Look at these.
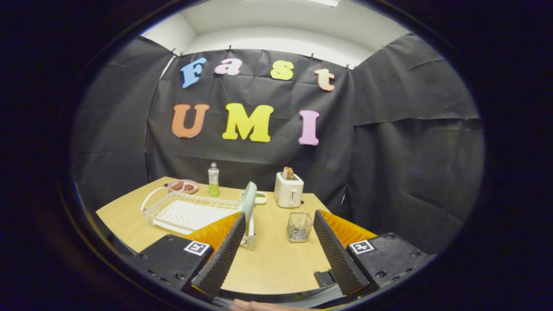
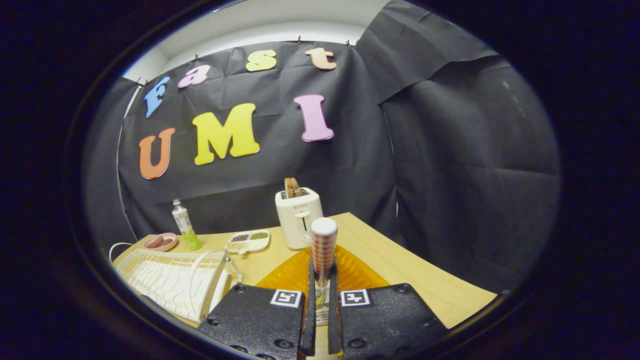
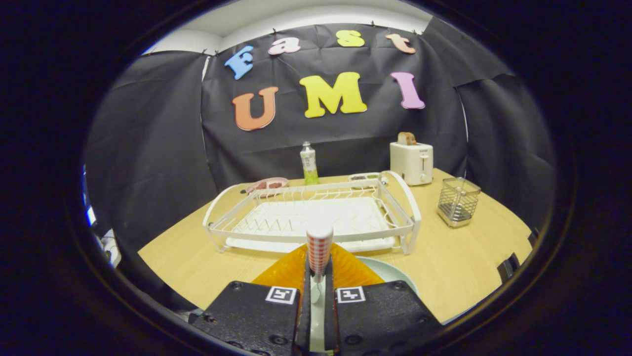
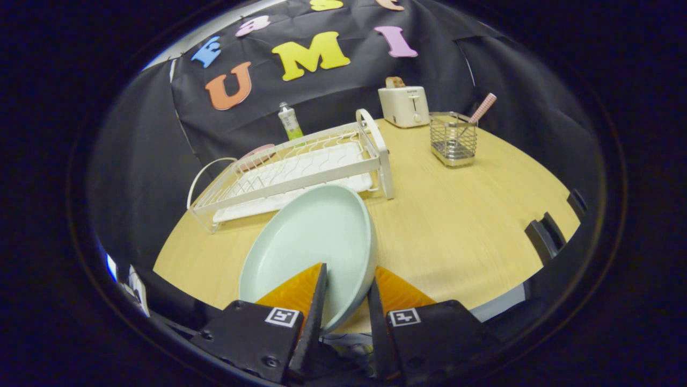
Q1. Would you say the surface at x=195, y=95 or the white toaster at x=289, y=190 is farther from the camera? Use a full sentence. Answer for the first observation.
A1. Comparing how far the surface at x=195, y=95 and the white toaster at x=289, y=190 are from the camera, the farther is the surface at x=195, y=95.

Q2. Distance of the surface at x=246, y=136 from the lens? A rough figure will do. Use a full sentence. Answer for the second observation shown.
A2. The surface at x=246, y=136 appears at a camera distance of 26 inches.

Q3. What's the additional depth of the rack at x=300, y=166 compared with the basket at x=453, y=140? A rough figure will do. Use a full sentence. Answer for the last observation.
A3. The depth offset of the rack at x=300, y=166 relative to the basket at x=453, y=140 is 6 inches.

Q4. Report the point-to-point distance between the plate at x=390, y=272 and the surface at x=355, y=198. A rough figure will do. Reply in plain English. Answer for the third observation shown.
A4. Straight-line distance, the plate at x=390, y=272 to the surface at x=355, y=198: 13 inches.

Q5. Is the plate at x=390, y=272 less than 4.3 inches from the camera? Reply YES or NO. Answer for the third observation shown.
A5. NO

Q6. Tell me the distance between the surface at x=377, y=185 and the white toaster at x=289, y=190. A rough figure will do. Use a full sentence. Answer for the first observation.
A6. The estimated distance from the white toaster at x=289, y=190 to the surface at x=377, y=185 is 23 inches.

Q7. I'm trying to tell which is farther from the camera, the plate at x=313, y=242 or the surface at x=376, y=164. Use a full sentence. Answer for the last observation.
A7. Between the plate at x=313, y=242 and the surface at x=376, y=164, the greater distance from the camera belongs to the surface at x=376, y=164.

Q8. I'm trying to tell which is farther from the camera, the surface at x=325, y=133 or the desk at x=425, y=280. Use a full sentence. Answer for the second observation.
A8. Seen from the camera, of the surface at x=325, y=133 and the desk at x=425, y=280 the further one is the surface at x=325, y=133.

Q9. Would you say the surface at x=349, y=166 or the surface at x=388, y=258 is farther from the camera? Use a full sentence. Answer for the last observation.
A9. Looking at the surface at x=349, y=166 and the surface at x=388, y=258, the one further back is the surface at x=349, y=166.

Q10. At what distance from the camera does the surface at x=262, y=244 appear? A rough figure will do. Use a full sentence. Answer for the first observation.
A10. Measured from the camera, the surface at x=262, y=244 is 14 inches away.

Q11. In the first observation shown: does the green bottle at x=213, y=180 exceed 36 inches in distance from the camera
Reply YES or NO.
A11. NO

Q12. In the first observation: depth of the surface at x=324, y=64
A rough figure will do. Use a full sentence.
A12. The surface at x=324, y=64 appears at a camera distance of 39 inches.

